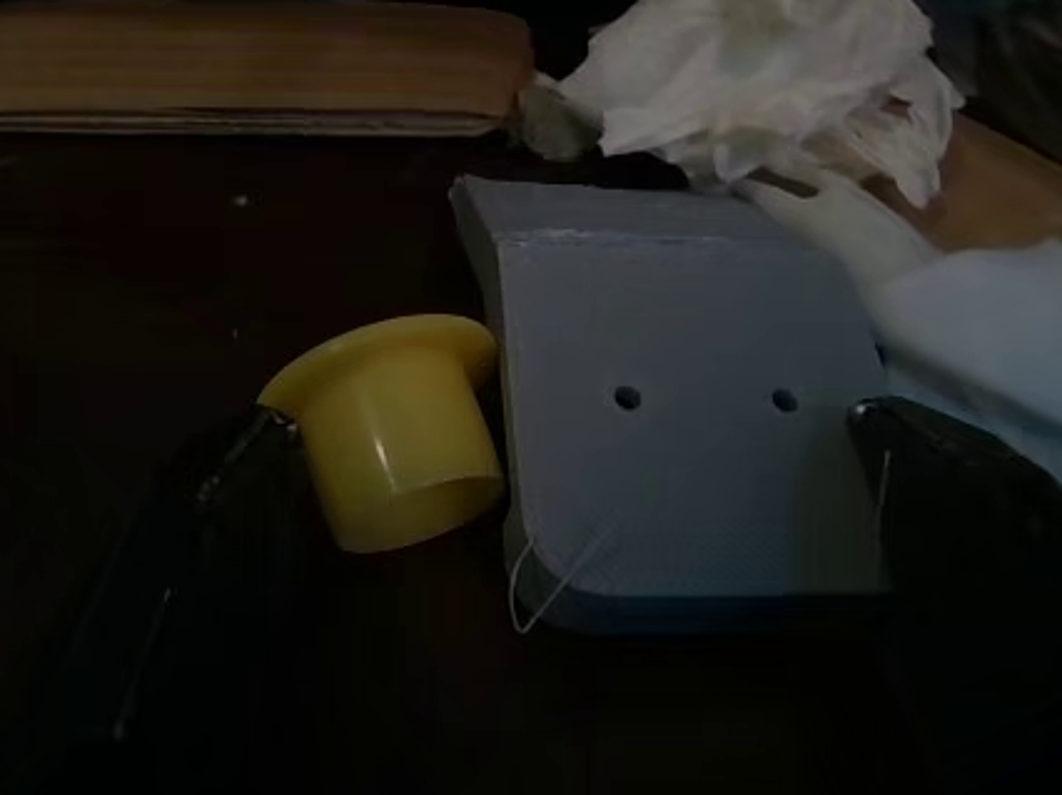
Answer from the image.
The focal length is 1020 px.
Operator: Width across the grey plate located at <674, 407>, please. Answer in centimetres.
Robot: 4.5 cm.
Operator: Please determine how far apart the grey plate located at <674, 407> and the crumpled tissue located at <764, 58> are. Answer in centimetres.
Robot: 7.2 cm.
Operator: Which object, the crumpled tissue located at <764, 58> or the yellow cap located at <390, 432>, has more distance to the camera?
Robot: The crumpled tissue.
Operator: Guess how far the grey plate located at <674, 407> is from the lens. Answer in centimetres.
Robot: 11.5 cm.
